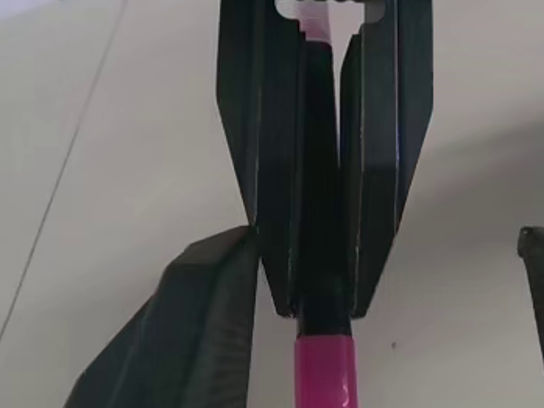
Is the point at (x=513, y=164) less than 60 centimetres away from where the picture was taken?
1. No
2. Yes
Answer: 2.
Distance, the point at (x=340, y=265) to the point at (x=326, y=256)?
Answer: 3 millimetres
